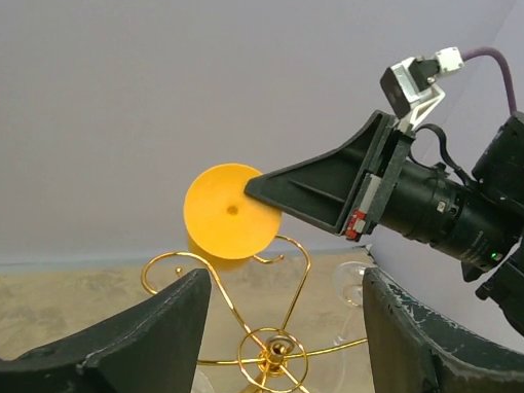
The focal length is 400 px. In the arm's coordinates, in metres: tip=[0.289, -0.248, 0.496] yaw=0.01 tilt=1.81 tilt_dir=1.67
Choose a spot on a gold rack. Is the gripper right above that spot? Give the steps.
Gold rack: pixel (276, 349)
Spot straight below the gripper: below the image
Offset right in the image ~ 0.040 m
Offset up in the image ~ 0.088 m
Image right, in the arm's axes = (cos(yaw), sin(yaw)) = (cos(0.01), sin(0.01)) = (1.000, 0.010)
Image up, in the arm's axes = (-sin(yaw), cos(yaw)) = (-0.010, 1.000)
Move = offset right * image right + offset up * image up = 0.040 * (1.000, 0.010) + 0.088 * (-0.010, 1.000) = (0.039, 0.088) m
Target = tip + move = (0.289, -0.248) + (0.039, 0.088) = (0.328, -0.160) m
Distance to move = sqrt(0.039**2 + 0.088**2) = 0.096 m
Lined up (within 0.02 m)? 0.096 >= 0.02, so no
